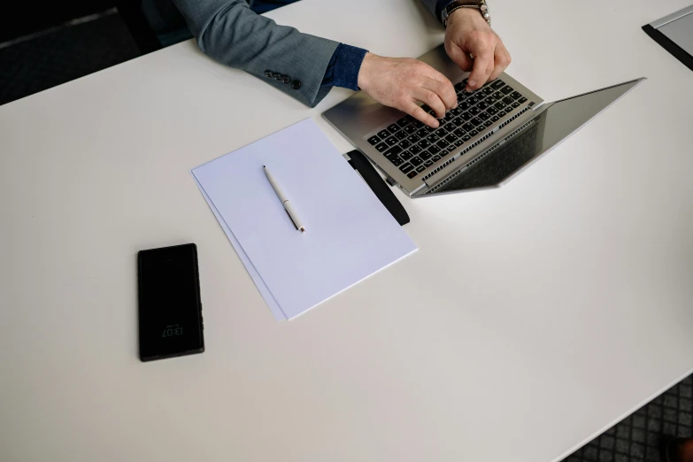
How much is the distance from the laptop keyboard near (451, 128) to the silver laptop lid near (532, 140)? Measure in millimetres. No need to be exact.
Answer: about 129 mm
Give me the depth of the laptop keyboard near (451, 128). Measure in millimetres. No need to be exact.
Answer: about 1219 mm
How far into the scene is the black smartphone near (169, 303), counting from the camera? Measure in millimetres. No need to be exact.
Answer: about 1061 mm
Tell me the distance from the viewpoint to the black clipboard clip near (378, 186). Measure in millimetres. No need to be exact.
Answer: about 1169 mm
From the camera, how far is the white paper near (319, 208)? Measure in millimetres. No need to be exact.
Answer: about 1145 mm
